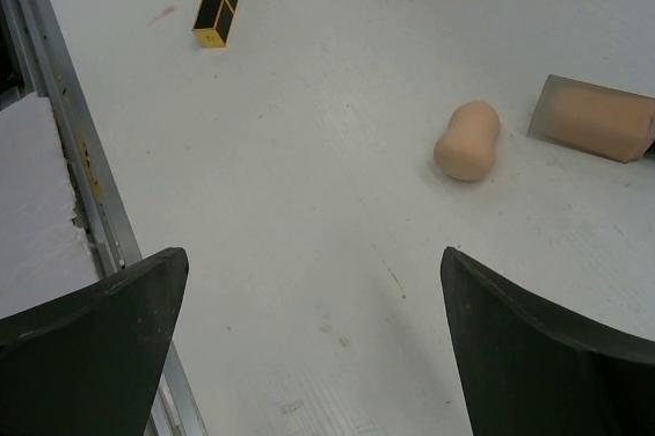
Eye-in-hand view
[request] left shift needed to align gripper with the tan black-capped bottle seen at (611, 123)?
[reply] no
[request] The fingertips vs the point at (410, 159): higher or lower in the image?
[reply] Lower.
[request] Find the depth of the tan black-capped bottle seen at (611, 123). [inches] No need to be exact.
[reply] About 11 in.
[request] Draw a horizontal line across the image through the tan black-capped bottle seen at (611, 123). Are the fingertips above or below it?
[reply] Below.
